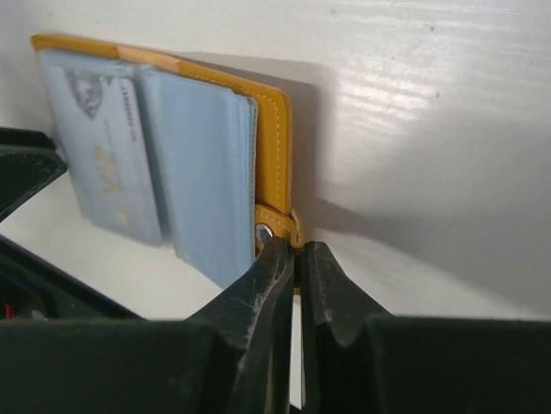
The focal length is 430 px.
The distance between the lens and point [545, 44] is 10.1 centimetres.
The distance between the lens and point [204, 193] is 17.9 centimetres.
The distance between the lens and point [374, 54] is 12.8 centimetres.
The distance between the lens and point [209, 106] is 15.8 centimetres.
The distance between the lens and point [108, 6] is 18.5 centimetres.
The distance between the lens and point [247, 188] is 15.9 centimetres.
